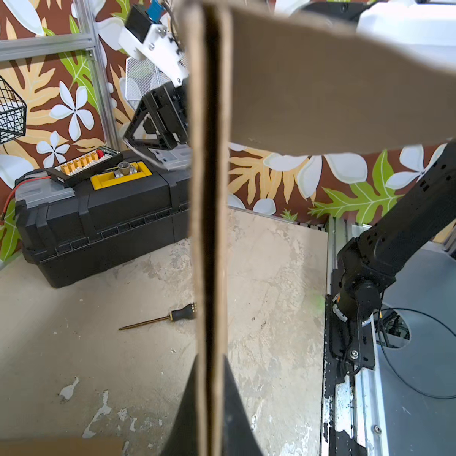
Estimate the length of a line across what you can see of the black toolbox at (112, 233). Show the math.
True size ≈ 17.3 cm
Endpoints: (99, 189), (121, 263)
Apparent size = √((121 − 99)² + (263 − 189)²) = 77 px
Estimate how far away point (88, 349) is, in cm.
45.5
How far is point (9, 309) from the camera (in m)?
0.513
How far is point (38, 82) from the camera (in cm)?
62.0
